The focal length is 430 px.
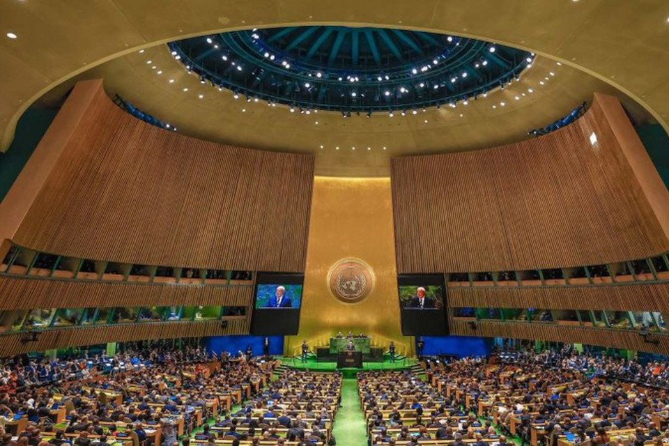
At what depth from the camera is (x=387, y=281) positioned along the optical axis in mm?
27859

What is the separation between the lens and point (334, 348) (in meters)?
25.5

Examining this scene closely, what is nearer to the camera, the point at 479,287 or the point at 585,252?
the point at 585,252

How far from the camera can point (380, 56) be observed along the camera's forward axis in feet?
68.4

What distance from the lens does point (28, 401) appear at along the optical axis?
37.9ft

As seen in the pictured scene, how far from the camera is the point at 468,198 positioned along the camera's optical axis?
918 inches

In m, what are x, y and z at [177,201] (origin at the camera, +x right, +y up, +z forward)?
(-7.66, 1.07, 20.89)

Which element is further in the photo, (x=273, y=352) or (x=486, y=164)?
(x=273, y=352)

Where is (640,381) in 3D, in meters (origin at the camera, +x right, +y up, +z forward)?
(12.21, -6.32, 17.08)

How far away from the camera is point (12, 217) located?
13852mm

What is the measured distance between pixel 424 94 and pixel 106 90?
47.0 ft

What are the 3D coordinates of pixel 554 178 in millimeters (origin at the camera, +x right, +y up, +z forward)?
(10066, 2026, 19609)

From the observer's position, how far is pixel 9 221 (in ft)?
45.3

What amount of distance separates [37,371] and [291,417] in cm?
1054

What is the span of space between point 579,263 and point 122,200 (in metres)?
20.0

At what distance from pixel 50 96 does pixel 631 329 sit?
24314mm

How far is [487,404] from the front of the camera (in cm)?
1338

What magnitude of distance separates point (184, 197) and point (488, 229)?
15.7 metres

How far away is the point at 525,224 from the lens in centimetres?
2123

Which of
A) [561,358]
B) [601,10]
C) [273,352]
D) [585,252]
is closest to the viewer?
[601,10]

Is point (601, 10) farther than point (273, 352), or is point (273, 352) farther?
point (273, 352)

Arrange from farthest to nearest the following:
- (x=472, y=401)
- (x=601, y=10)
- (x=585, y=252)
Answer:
(x=585, y=252), (x=472, y=401), (x=601, y=10)

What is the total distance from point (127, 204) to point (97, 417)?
1037cm
